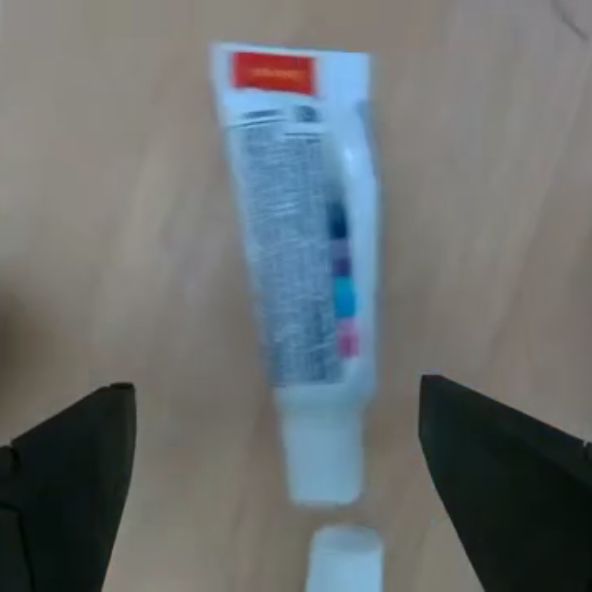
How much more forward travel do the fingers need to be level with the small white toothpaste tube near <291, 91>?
35 mm.
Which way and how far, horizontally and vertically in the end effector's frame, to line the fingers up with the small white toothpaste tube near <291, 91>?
Right by 5 mm and up by 59 mm.
